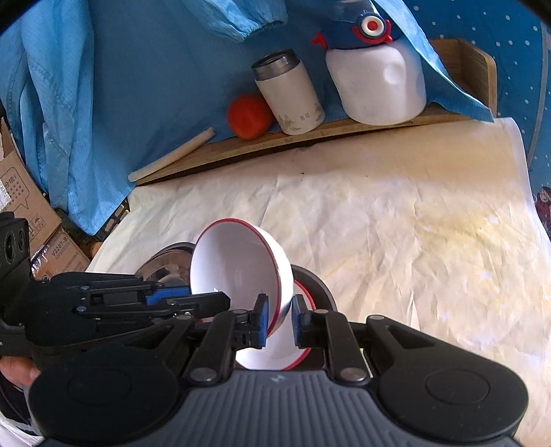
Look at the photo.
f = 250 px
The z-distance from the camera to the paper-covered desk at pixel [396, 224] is 25.5 centimeters.
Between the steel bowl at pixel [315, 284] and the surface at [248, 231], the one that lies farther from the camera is the steel bowl at pixel [315, 284].
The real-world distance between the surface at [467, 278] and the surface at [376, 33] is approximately 24.3 centimeters.
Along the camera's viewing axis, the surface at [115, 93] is 36.4 centimeters out.
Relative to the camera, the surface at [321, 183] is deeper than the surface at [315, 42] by 12.7 centimeters.
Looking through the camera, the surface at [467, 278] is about 18.4 centimeters away.
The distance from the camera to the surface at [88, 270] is 43.1 centimeters.
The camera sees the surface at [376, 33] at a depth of 16.7 centimeters.
